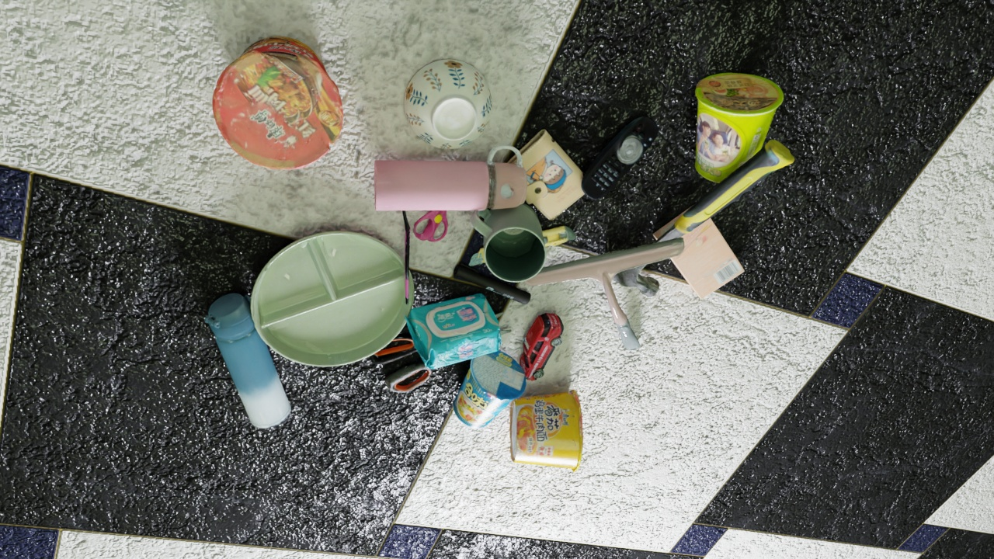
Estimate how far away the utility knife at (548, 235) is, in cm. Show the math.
Edge pixels: (470, 260), (573, 231)
Physical span parallel to the image plane ≈ 16.0 cm
Apparent span = √((573 - 470)² + (260 - 231)²) = 107 px
Focal length ≈ 710 px
Depth = focal length × physical span / apparent span = 710 × 16.0 / 107 = 106.2 cm
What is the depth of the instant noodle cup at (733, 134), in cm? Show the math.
Edge pixels: (720, 73), (720, 182)
Physical span parallel to the image plane ≈ 14.9 cm
Apparent span = 182 - 73 = 109 px
Depth = focal length × physical span / apparent span = 710 × 14.9 / 109 = 97.1 cm
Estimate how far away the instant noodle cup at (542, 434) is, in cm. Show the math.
Edge pixels: (572, 390), (572, 470)
Physical span parallel to the image plane ≈ 13.6 cm
Apparent span = 470 - 390 = 80 px
Depth = focal length × physical span / apparent span = 710 × 13.6 / 80 = 120.7 cm
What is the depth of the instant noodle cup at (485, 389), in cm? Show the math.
Edge pixels: (454, 413), (517, 361)
Physical span parallel to the image plane ≈ 13.3 cm
Apparent span = √((517 - 454)² + (413 - 361)²) = 82 px
Depth = focal length × physical span / apparent span = 710 × 13.3 / 82 = 115.2 cm
